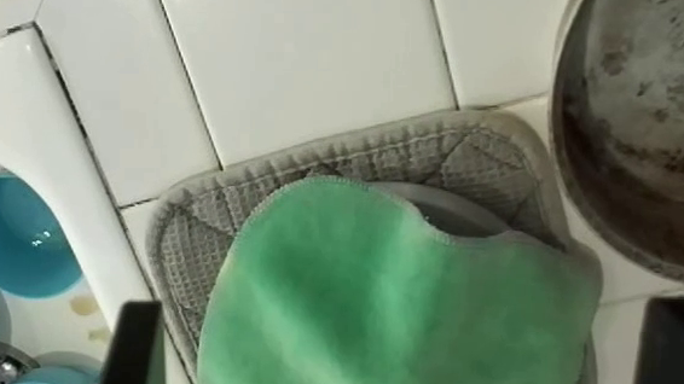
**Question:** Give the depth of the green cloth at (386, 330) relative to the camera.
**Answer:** roughly 37.7 cm

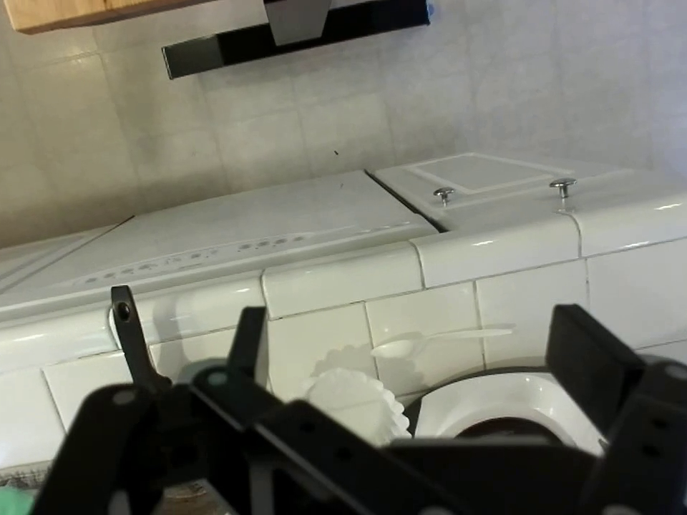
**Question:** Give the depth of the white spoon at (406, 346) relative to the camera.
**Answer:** roughly 53.6 cm

